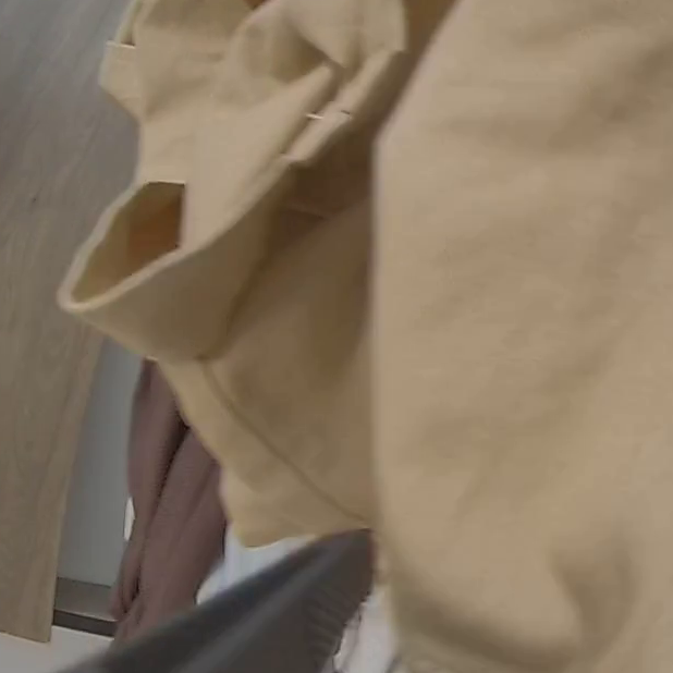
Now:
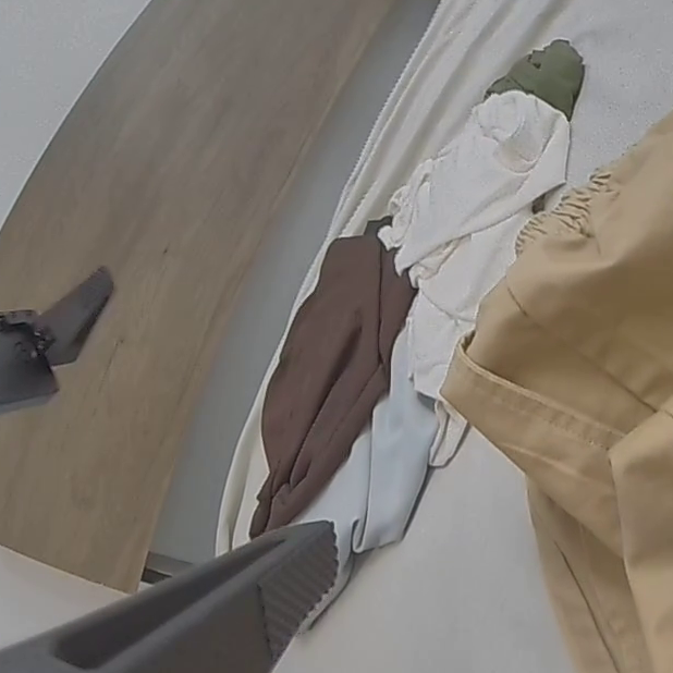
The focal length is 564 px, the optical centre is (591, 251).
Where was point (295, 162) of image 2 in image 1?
hidden
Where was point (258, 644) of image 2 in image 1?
on the gripper
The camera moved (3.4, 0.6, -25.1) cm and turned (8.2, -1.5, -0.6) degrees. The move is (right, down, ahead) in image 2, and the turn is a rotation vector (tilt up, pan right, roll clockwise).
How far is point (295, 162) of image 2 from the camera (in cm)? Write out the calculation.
In image 1: hidden, so can't triangulate
Estimated depth: about 92.1 cm
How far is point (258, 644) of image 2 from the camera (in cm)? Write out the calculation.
In image 1: it moves with the camera, so can't triangulate
Estimated depth: about 6.4 cm
